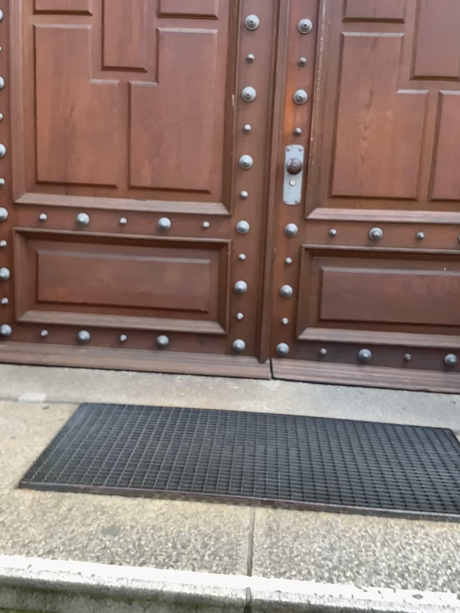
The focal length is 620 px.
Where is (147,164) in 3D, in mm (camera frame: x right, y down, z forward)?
(-397, -682, 2964)

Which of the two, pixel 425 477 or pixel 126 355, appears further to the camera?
pixel 126 355

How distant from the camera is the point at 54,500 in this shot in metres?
1.93

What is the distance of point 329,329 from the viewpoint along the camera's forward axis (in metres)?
3.08

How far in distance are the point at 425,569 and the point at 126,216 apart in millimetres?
2025

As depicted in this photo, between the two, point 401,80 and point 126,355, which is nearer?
point 401,80

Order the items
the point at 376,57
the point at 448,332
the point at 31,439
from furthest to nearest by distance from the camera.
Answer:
the point at 448,332 > the point at 376,57 > the point at 31,439

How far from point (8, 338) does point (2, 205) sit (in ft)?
2.25

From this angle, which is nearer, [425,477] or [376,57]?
[425,477]

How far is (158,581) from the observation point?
63.7 inches

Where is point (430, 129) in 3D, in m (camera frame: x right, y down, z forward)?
(0.93, -0.82, 2.86)

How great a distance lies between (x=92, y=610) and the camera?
168cm

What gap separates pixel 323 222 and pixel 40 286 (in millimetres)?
1447

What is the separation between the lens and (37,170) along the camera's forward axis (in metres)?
3.00

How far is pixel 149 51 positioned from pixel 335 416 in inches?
72.7

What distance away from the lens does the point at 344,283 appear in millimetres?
3039

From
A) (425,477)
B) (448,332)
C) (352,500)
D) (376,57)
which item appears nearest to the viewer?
(352,500)

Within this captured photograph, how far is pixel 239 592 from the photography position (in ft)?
5.34

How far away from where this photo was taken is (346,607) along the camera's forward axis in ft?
5.32

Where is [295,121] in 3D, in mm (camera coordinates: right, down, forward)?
(303, -866, 2885)

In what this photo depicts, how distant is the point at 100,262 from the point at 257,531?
169cm

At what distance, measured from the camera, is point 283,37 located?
2795 millimetres

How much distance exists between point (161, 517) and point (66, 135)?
1.90m
